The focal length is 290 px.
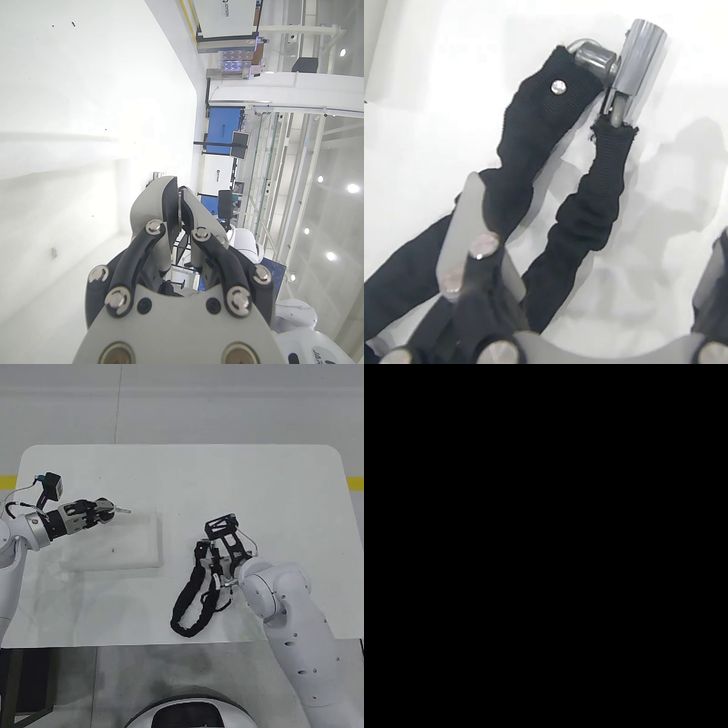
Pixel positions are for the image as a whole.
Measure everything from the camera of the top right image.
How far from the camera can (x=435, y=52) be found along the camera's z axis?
176 mm

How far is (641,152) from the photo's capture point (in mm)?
151

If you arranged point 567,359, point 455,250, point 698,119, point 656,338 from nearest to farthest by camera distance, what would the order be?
1. point 567,359
2. point 455,250
3. point 698,119
4. point 656,338

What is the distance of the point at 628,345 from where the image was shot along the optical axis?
0.566 feet

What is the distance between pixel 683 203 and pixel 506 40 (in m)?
0.13

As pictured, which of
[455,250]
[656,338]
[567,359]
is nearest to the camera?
[567,359]

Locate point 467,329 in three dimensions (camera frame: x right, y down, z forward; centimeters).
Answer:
(-1.8, 3.4, 7.4)

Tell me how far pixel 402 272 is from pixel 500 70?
0.397 feet

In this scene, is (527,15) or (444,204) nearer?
(527,15)

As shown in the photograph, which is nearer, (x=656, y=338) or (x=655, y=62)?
(x=655, y=62)

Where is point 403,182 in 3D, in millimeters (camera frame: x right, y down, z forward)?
(-84, 0, 197)

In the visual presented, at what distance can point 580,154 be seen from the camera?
0.16 m

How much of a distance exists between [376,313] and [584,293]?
0.12 m

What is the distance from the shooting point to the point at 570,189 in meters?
0.17

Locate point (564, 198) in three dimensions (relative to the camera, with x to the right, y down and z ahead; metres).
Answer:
(0.011, 0.009, 0.168)

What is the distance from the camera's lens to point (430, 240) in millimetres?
174

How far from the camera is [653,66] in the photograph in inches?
5.56

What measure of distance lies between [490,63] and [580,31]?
5.3 cm

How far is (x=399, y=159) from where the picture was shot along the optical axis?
0.19 meters

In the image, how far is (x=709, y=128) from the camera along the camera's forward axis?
0.454ft

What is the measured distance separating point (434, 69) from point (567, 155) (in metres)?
0.09

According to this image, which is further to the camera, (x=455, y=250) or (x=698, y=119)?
(x=698, y=119)

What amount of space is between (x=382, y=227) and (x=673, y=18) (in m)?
0.21
